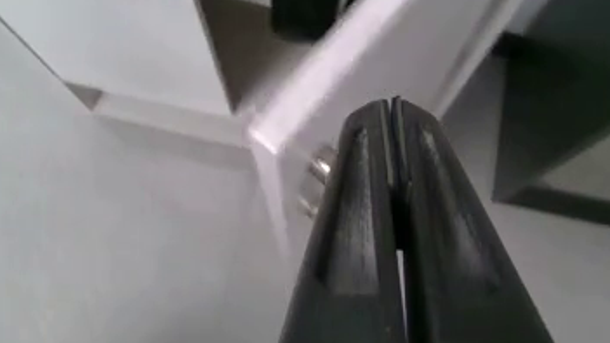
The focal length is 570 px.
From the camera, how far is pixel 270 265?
37.10 inches

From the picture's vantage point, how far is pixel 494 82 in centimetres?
108.7

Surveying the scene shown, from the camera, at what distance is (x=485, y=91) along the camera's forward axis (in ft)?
3.56

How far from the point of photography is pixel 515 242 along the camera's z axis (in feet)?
3.36

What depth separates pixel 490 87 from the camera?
1.09 m
